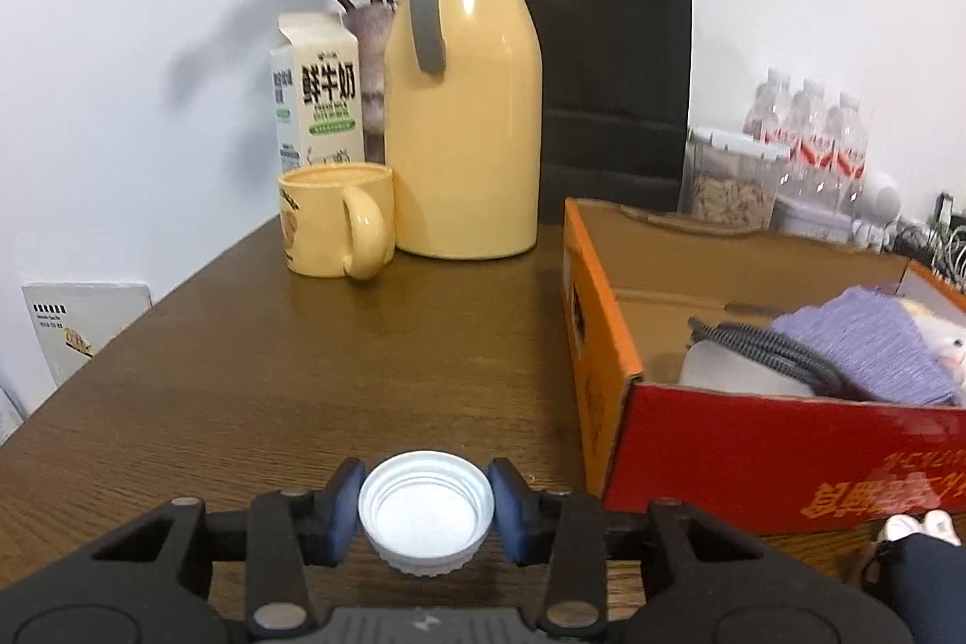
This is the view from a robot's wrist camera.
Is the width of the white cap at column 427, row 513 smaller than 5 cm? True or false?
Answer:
true
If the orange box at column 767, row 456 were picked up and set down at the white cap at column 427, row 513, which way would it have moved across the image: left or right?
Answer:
left
